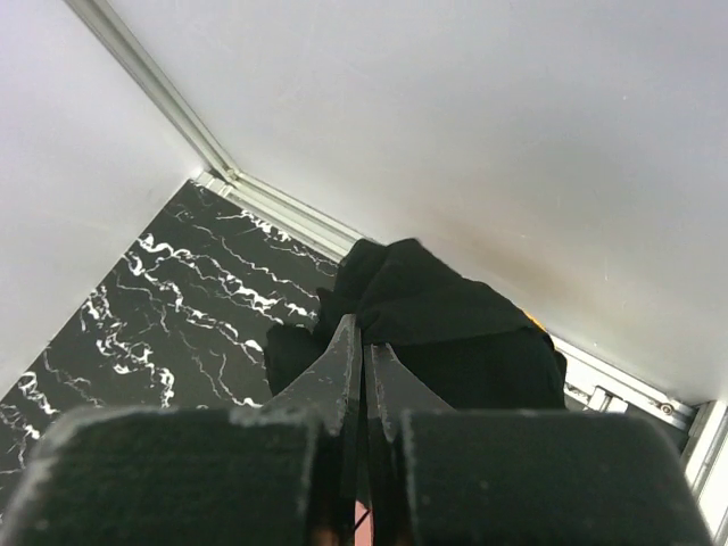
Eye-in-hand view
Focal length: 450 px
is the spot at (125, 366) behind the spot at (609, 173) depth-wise Yes.
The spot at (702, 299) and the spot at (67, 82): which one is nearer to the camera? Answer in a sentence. The spot at (702, 299) is in front.
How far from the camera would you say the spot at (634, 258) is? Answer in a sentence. It's 322mm away.
